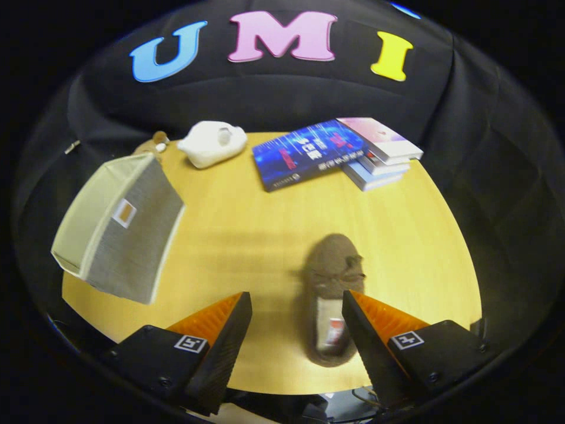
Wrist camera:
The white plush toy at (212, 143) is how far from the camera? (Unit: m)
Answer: ~0.447 m
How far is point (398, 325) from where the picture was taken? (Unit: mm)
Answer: ~74 mm
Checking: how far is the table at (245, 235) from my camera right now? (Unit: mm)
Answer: ~363 mm
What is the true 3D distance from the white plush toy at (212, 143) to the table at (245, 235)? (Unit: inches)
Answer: ~11.3 in
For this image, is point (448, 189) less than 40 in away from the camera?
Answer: yes
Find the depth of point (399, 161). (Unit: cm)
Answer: ~39.9 cm
